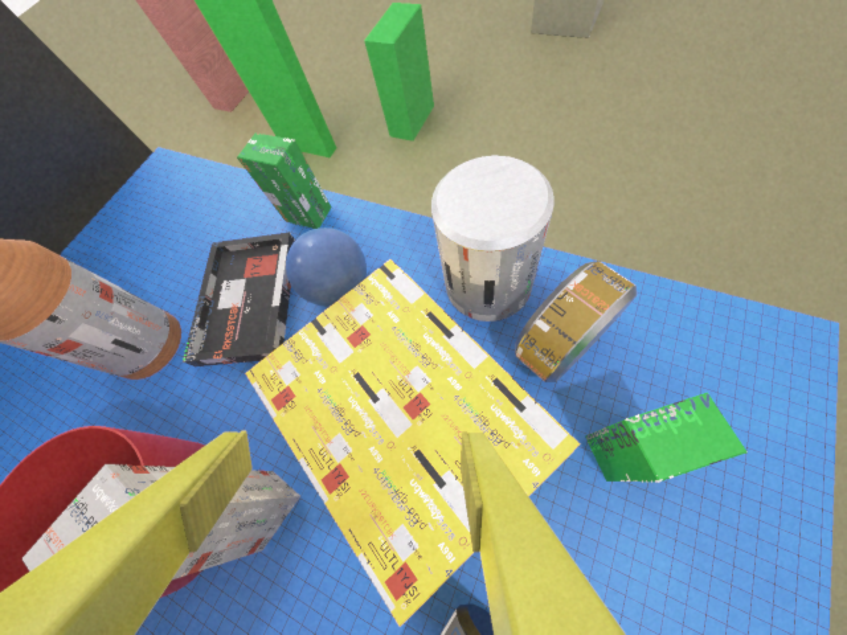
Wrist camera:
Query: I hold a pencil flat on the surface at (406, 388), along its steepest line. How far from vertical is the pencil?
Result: 90 deg
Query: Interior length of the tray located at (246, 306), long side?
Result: 11.3 cm
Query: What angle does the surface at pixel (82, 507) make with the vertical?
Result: 90 deg
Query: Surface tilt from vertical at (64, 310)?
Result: 0 deg
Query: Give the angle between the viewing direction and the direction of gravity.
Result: 26 deg
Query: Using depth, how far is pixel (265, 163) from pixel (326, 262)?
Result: 10.5 cm
